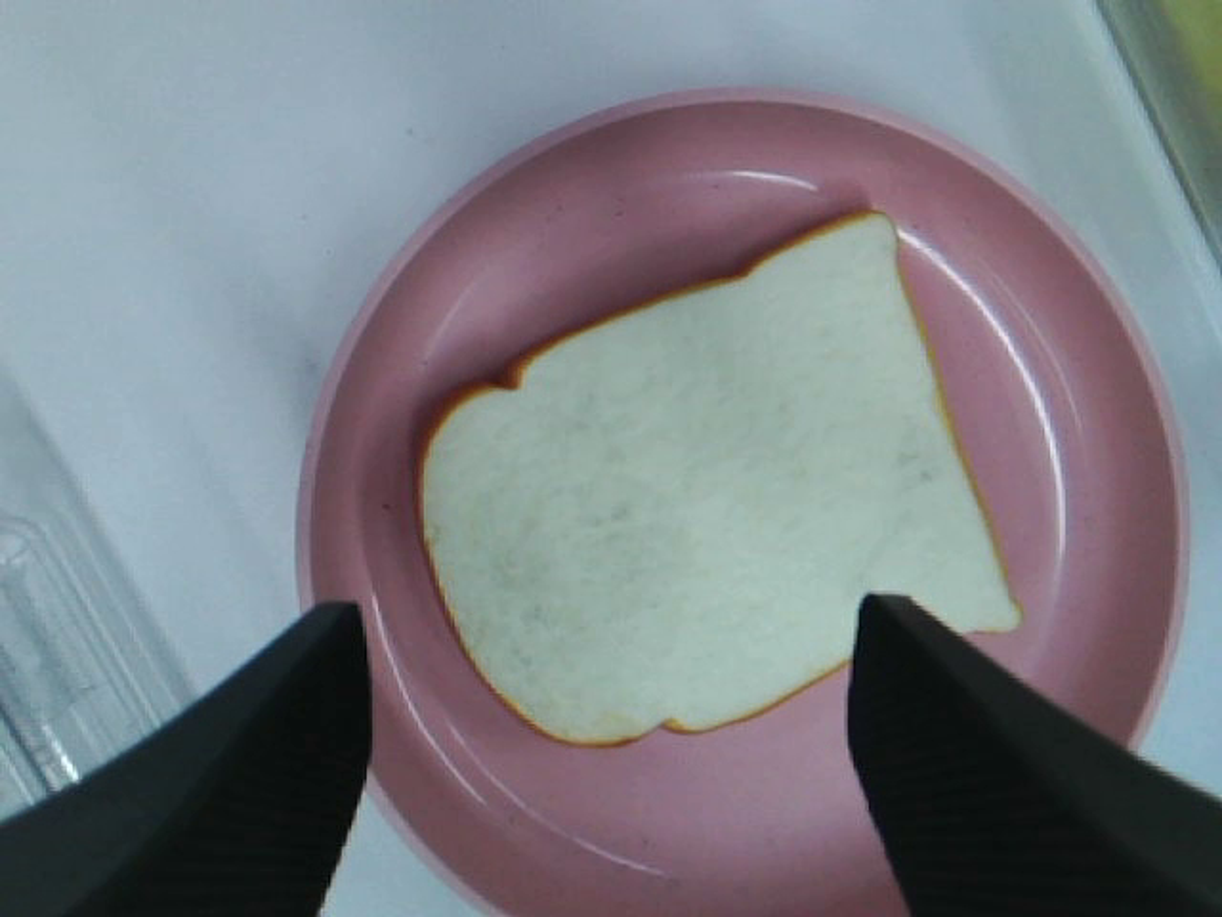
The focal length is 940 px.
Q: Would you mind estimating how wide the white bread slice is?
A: ~5.0 inches
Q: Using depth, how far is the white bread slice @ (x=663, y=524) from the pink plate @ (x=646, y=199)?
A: ~3.2 inches
